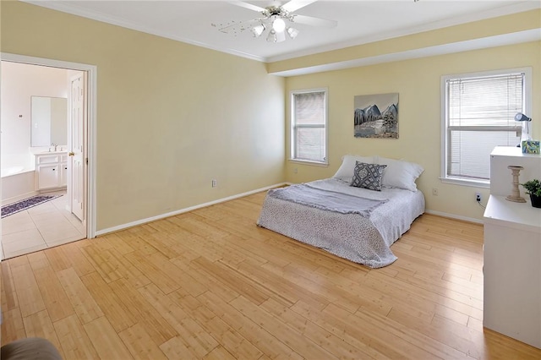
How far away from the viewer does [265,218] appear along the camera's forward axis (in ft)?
12.4

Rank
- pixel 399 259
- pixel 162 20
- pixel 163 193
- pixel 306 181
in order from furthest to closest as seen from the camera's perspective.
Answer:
pixel 306 181 → pixel 163 193 → pixel 162 20 → pixel 399 259

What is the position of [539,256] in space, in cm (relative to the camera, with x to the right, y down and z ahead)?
(165, 47, 171)

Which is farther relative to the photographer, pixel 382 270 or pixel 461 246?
pixel 461 246

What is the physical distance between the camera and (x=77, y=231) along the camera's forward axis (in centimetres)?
374

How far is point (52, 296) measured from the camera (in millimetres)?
2303

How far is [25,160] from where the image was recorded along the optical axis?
5867mm

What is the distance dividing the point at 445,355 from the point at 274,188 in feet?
15.0

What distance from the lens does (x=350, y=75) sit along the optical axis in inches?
200

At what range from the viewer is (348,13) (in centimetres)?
326

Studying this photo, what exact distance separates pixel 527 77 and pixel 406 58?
1508mm

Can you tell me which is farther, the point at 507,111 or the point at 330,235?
the point at 507,111

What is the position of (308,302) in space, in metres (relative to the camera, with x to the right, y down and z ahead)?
(0.30, 0.98, 2.21)

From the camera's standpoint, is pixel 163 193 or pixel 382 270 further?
pixel 163 193

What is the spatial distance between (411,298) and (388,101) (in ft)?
11.1

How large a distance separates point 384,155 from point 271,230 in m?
2.49

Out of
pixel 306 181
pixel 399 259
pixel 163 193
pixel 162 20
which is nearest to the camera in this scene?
pixel 399 259

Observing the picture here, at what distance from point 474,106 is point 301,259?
10.8ft

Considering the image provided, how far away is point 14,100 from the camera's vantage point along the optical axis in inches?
223

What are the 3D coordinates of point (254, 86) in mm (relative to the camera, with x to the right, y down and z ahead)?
(-306, -1826, 5453)

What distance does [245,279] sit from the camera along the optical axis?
2551mm

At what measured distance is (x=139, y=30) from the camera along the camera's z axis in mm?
3715

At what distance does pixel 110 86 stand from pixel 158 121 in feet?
2.42
